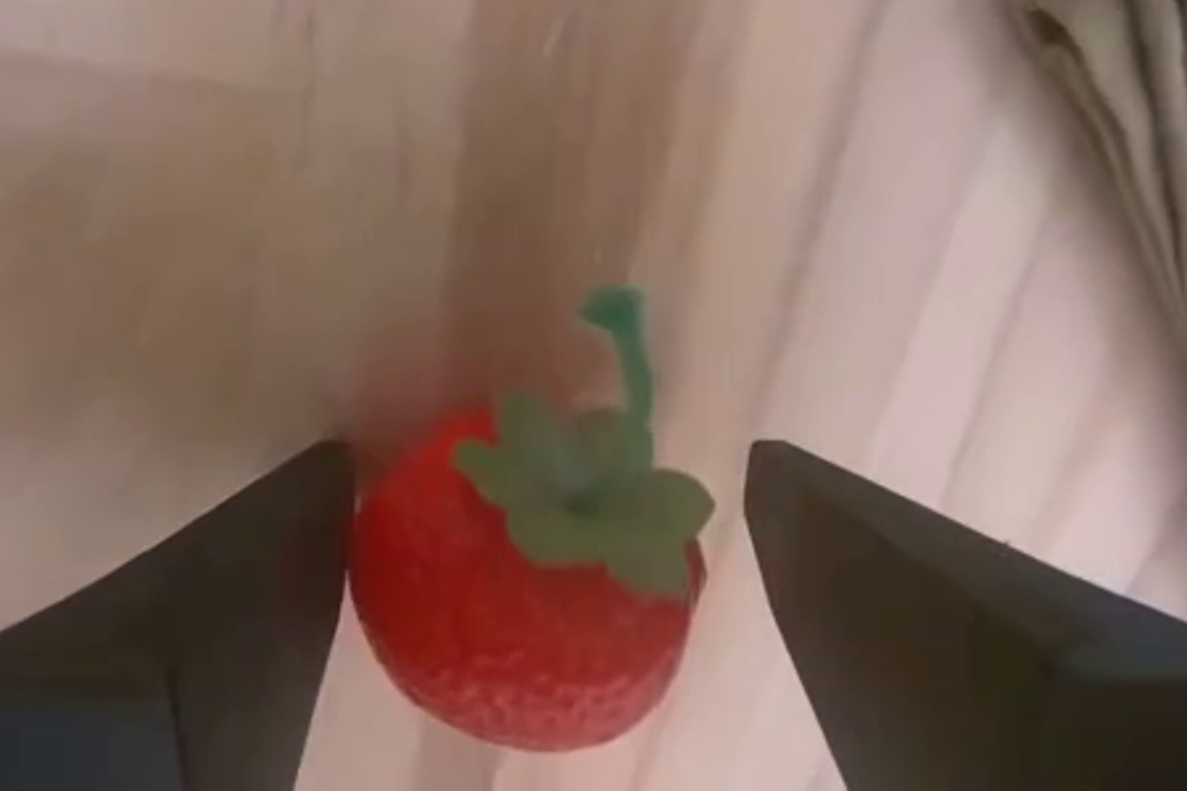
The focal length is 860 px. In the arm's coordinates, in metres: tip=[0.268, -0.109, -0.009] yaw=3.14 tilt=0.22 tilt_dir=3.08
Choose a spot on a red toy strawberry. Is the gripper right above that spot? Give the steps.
Red toy strawberry: at (526, 581)
Where the gripper would land: (563, 467)
Error right in the picture ≈ -0.010 m
Error up in the picture ≈ -0.001 m
Picture right, in the arm's axes = (cos(yaw), sin(yaw)) = (cos(3.14), sin(3.14)) = (-1.000, 0.002)
Picture up, in the arm's axes = (-sin(yaw), cos(yaw)) = (-0.002, -1.000)
Move = error right * picture right + error up * picture up = -0.010 * (-1.000, 0.002) + (-0.001) * (-0.002, -1.000) = (0.010, 0.001) m
New position = tip + move = (0.268, -0.109) + (0.010, 0.001) = (0.278, -0.108) m
Length of the move = sqrt(0.010^2 + 0.001^2) = 0.010 m
Lined up (within 0.02 m)? 0.010 < 0.02, so yes
